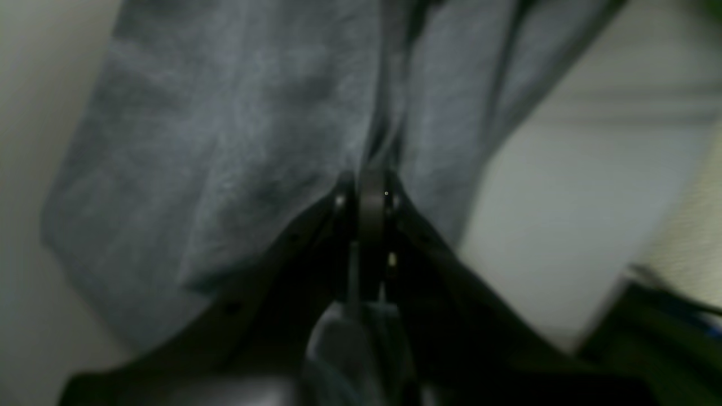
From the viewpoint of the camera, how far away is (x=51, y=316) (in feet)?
0.580

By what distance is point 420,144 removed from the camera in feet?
0.381

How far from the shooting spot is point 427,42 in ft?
0.380

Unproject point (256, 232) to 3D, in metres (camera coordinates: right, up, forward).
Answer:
(-0.044, -0.010, 0.122)

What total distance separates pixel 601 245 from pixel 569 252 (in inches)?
0.44

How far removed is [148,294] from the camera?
0.139m

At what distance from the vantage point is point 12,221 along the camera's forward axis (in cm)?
18.5

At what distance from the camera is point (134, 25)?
0.144m

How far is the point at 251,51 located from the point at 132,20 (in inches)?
2.90

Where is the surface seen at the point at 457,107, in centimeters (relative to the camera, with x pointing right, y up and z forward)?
(3.3, 3.6, 11.3)

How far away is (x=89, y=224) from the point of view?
14.9cm

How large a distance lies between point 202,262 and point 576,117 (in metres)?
0.156

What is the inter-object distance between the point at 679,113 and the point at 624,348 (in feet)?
0.289

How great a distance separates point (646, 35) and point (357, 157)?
4.55 inches

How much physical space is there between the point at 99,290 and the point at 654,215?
0.241 m

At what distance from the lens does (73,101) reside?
6.80 inches

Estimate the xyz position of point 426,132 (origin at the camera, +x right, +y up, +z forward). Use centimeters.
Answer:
(2.2, 2.8, 11.6)

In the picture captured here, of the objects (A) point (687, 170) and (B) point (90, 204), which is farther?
(B) point (90, 204)

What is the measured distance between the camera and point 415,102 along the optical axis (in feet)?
0.384
